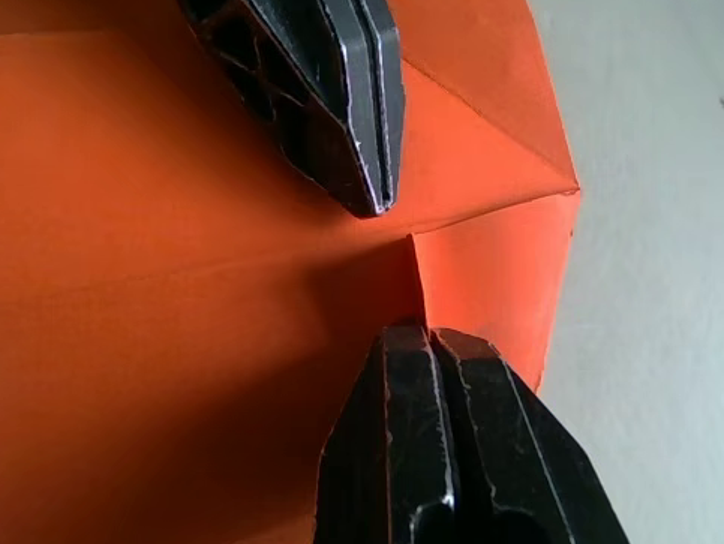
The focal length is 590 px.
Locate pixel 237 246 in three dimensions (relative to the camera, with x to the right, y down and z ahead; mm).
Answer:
(-21, -4, 102)

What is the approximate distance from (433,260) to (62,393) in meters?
0.064

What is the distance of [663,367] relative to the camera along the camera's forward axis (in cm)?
12.9

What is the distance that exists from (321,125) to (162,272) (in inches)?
1.37

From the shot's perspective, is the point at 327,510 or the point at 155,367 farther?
the point at 155,367

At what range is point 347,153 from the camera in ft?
0.314

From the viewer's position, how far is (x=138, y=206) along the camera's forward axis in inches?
3.87

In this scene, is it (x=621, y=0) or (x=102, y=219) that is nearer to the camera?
(x=102, y=219)

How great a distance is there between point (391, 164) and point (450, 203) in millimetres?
21

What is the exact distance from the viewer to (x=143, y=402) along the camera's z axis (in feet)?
0.285

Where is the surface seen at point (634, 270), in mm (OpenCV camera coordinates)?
(66, 0, 138)

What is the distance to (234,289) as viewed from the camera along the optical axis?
0.099 metres

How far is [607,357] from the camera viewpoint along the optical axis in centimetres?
12.4

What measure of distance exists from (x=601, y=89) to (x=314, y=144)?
0.333 ft

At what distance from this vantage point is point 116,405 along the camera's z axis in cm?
8.6

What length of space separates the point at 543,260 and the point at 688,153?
0.266 ft

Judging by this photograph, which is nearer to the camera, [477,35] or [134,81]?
[134,81]

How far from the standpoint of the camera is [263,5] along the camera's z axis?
0.089 m

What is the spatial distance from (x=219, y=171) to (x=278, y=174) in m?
0.011

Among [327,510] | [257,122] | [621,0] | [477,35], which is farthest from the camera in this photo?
[621,0]

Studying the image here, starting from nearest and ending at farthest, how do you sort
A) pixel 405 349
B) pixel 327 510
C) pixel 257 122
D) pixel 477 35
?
pixel 327 510, pixel 405 349, pixel 257 122, pixel 477 35

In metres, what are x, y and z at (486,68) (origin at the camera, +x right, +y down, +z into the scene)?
(0.029, -0.048, 0.136)

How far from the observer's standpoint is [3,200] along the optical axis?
8.9cm
